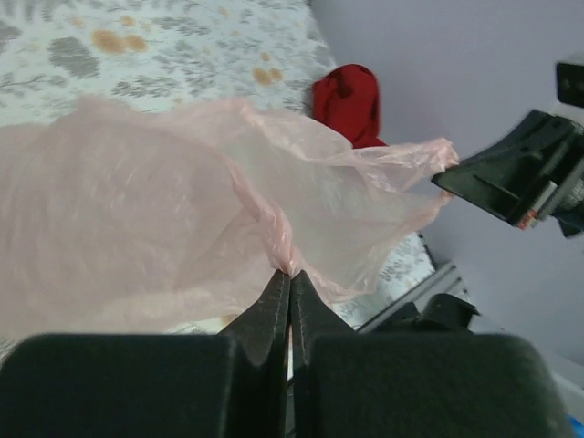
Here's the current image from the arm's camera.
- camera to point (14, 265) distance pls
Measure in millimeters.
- 350 mm.
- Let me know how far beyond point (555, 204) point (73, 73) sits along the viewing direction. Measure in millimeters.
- 151 mm.
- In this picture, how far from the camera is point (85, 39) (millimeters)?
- 518 mm.
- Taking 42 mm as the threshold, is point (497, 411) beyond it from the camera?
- No.
